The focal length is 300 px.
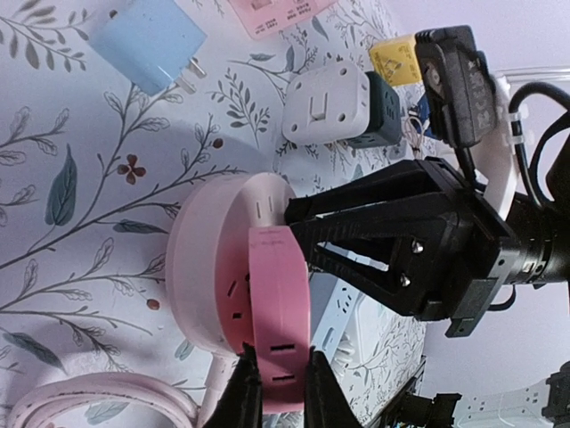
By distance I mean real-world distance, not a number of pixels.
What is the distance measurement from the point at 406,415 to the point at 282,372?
0.574 meters

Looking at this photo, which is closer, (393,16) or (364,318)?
(364,318)

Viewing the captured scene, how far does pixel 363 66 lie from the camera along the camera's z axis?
0.346m

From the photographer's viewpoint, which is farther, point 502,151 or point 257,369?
point 502,151

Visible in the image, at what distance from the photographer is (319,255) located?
5.86 inches

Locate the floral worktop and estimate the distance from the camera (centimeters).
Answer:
(90, 178), 11.8 centimeters

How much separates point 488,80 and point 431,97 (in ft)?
0.097

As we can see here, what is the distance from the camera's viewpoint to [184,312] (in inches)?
4.76

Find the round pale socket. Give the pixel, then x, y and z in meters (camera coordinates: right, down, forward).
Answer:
(209,268), at (-0.029, 0.023, 0.116)

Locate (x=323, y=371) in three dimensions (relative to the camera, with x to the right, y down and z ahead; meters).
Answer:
(0.011, 0.045, 0.076)

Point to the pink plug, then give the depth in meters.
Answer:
(278,304), 0.079 meters

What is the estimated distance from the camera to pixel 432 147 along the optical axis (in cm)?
51.4

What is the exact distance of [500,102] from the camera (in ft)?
0.334

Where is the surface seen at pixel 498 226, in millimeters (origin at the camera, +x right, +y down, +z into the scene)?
(97, 8, 113)

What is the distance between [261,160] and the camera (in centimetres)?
20.5

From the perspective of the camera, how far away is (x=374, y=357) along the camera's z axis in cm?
37.4

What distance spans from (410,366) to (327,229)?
0.577 m

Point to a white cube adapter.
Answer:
(325,102)

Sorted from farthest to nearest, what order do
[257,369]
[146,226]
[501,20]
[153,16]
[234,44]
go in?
[501,20] > [234,44] > [146,226] > [153,16] > [257,369]

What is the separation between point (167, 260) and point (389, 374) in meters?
0.462

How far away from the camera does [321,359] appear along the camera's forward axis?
0.081 meters
